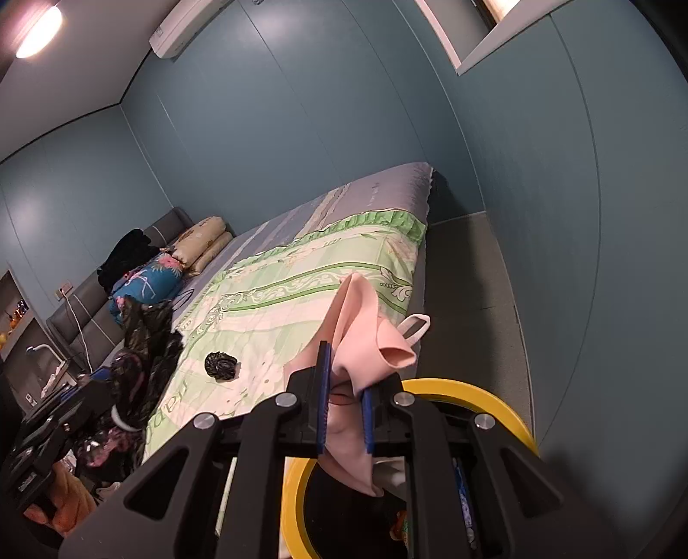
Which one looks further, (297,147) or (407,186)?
(297,147)

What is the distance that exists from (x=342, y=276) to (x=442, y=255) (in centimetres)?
99.7

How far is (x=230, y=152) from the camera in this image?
6.022ft

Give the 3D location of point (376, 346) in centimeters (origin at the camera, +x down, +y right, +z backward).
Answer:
(2.4, 1.2, -9.3)

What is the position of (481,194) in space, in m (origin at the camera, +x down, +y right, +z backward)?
(-0.550, 0.892, -1.499)

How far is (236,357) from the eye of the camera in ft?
1.938

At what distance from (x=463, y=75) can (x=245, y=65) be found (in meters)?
1.632

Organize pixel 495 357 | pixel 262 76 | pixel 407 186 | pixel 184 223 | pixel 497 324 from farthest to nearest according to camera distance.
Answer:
pixel 184 223, pixel 262 76, pixel 407 186, pixel 497 324, pixel 495 357

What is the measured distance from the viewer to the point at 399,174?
4.425ft

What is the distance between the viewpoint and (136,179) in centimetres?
201.4

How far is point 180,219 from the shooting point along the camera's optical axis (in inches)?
94.20

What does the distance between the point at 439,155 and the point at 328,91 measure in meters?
0.814

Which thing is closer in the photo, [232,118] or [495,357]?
[495,357]

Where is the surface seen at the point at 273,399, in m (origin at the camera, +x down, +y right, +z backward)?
(0.039, -0.023, -0.078)

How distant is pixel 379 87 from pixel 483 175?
0.814 m

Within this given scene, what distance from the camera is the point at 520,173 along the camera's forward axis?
39.7 centimetres

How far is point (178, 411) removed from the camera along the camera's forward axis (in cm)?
50.6

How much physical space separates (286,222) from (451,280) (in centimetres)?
107.7

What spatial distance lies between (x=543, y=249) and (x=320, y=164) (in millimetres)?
1624

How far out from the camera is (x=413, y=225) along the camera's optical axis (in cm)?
86.4

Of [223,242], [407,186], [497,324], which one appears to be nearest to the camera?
[497,324]

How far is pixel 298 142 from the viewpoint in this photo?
1656 millimetres

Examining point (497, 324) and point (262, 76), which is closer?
point (497, 324)
